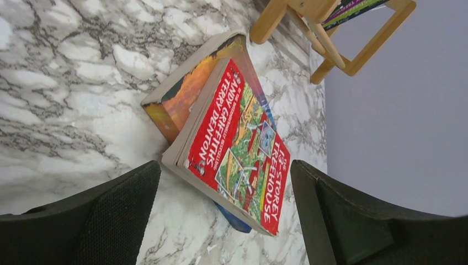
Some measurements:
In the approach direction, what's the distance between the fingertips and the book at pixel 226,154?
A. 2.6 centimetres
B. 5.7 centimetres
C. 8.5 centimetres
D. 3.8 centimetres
B
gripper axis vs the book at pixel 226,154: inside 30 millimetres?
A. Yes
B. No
B
